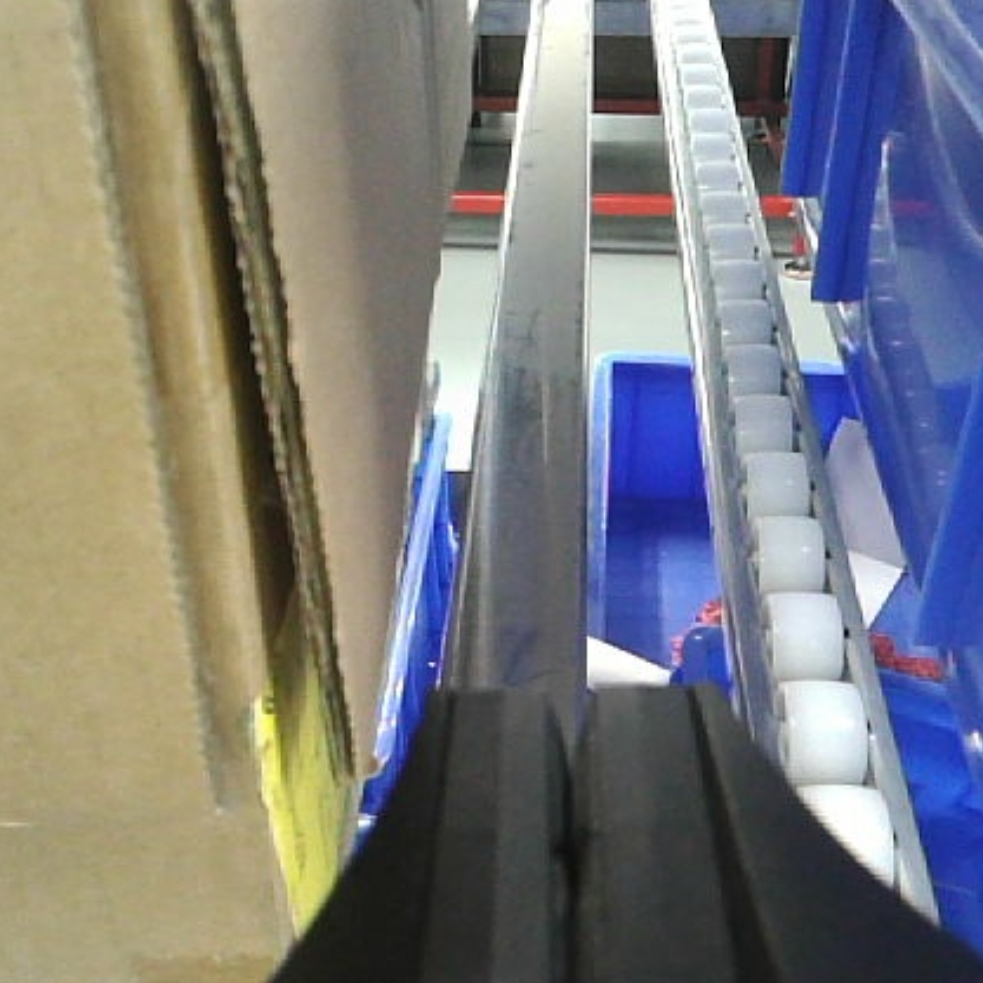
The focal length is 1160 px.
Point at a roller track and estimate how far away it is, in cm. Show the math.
Position in the image: (757, 491)
Edge pixels: (702, 453), (814, 425)
Apparent span = sqrt((814 - 702)^2 + (453 - 425)^2) = 115 px
Actual span: about 4.5 cm
Depth = focal length * actual span / apparent span = 1160 * 4.5 / 115 = 45.4 cm
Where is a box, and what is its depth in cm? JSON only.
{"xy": [64, 373], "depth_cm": 13.7}
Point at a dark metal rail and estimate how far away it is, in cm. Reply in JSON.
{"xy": [536, 394], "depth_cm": 41.3}
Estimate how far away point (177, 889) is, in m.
0.188
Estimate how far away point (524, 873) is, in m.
0.080
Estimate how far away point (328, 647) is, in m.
0.191
